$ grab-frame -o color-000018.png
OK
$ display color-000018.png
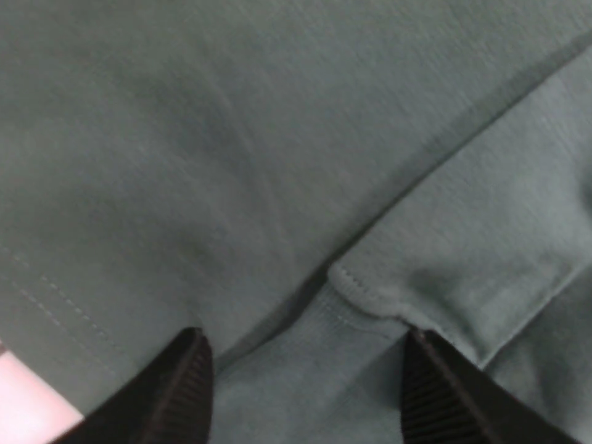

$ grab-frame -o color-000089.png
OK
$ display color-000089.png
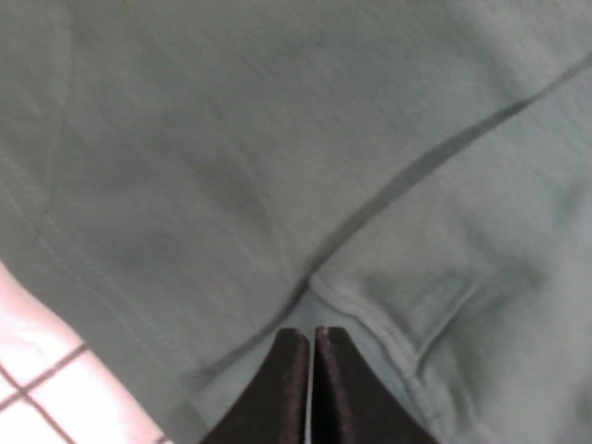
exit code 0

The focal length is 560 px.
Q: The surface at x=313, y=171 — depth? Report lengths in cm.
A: 16.2 centimetres
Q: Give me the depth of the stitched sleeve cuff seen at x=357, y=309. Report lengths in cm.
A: 16.9 centimetres
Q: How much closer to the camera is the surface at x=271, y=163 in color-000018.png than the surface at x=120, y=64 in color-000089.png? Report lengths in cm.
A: 4.6 centimetres
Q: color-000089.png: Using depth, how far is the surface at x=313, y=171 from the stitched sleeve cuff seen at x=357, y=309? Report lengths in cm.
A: 4.4 centimetres
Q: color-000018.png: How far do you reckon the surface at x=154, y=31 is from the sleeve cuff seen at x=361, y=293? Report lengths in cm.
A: 6.3 centimetres
